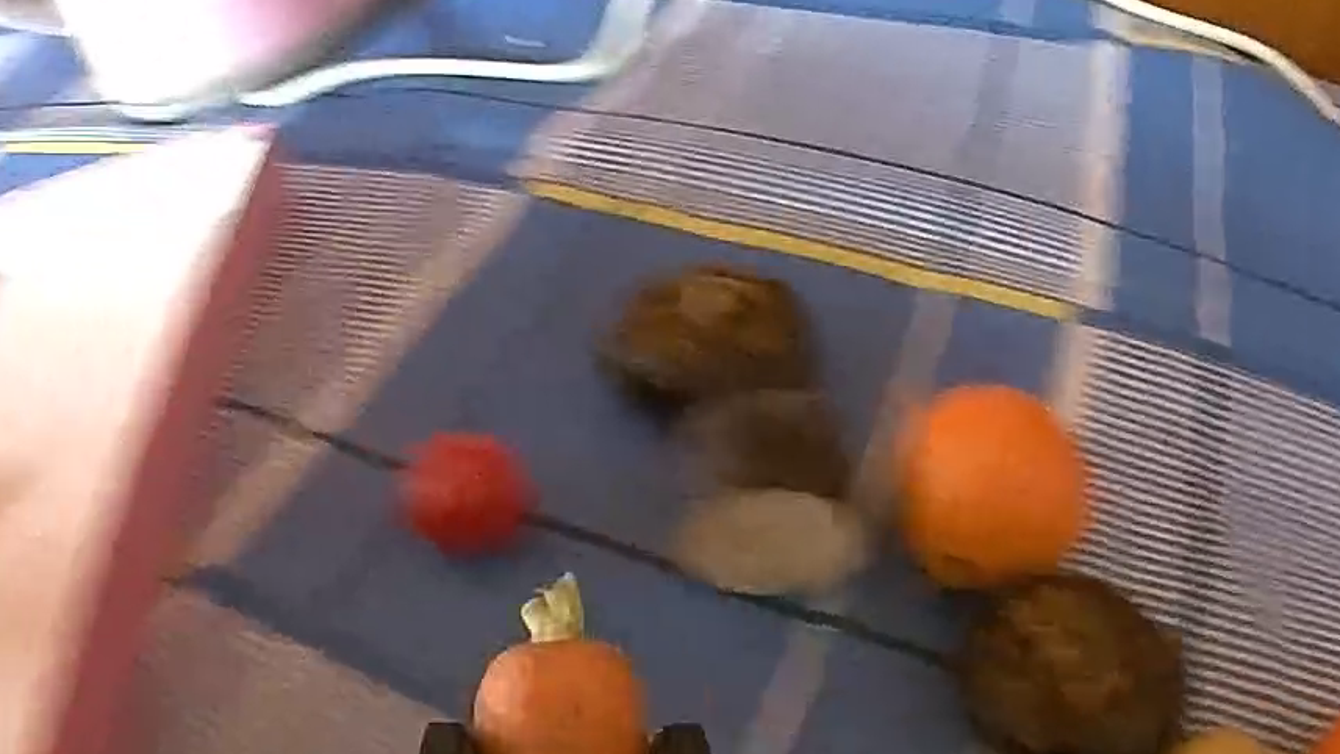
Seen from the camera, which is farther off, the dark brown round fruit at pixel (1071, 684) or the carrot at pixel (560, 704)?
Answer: Probably the dark brown round fruit.
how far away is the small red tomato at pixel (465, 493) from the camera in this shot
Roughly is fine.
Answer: The small red tomato at pixel (465, 493) sits about 196 millimetres away.
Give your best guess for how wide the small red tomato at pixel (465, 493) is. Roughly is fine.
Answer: Close to 27 millimetres.
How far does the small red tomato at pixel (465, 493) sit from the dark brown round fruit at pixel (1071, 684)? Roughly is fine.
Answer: That's roughly 122 millimetres.
